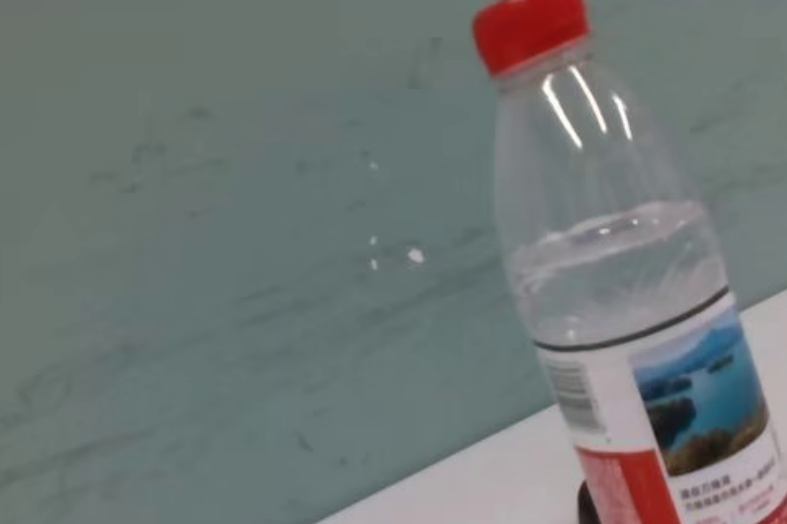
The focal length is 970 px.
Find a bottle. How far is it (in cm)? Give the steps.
Position in the image: (615, 270)
Edge pixels: (538, 356), (728, 289)
Size in pixels = √((728 - 538)² + (356 - 289)²) = 201 px
Actual size ≈ 5.9 cm
Distance = focal length · actual size / size in pixels = 970 · 5.9 / 201 = 28.5 cm
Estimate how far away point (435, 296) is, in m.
0.584
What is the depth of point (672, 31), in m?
0.610
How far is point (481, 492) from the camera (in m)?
0.535
